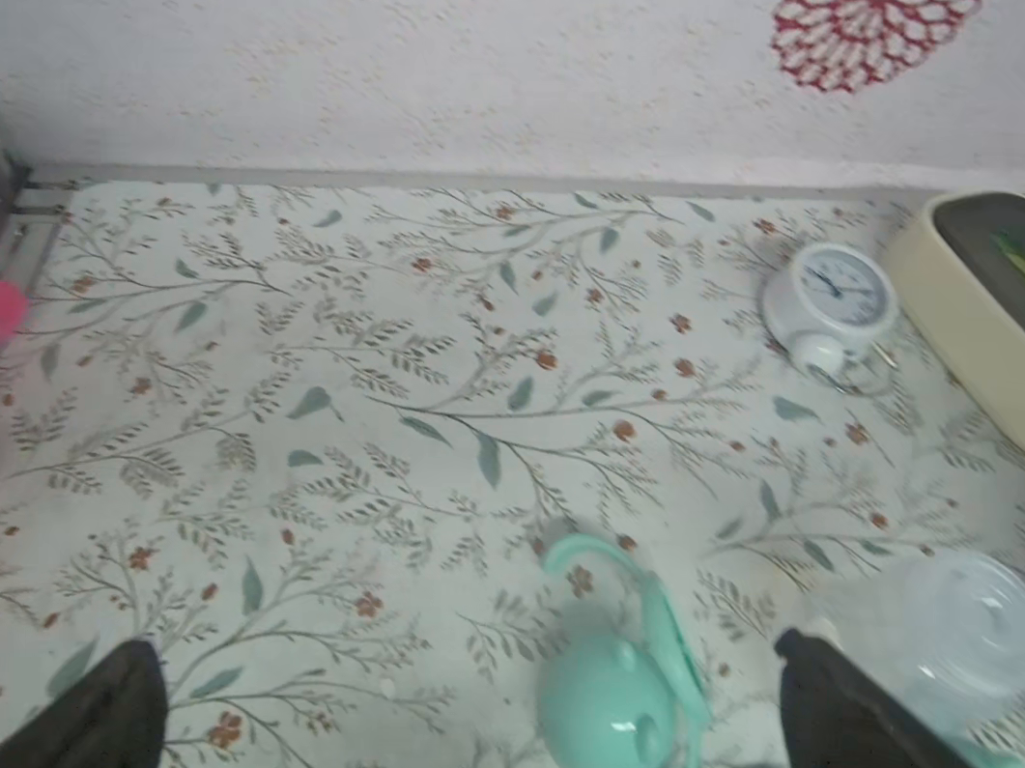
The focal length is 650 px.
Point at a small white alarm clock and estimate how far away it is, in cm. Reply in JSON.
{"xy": [833, 306], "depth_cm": 48.0}
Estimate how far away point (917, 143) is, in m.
0.613
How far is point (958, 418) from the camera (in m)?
0.475
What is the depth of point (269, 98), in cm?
54.8
